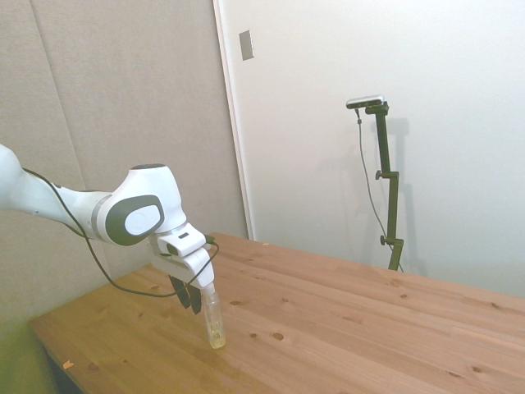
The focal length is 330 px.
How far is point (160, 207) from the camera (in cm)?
61.1
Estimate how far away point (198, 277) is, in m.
0.639
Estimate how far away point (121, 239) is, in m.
0.563
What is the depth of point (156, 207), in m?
0.602
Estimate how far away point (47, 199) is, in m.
0.565
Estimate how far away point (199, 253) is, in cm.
64.8
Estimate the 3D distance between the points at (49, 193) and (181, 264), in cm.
27.2
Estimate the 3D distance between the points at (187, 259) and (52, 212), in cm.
25.1
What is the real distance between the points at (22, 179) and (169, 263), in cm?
32.8
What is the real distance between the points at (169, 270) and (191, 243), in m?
0.131
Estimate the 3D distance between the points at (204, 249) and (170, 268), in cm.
11.6
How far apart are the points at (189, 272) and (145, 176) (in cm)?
20.9
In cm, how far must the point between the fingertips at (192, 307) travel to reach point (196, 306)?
3.7
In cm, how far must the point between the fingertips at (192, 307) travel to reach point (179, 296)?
3.9
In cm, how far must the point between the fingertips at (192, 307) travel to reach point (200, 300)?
4.4
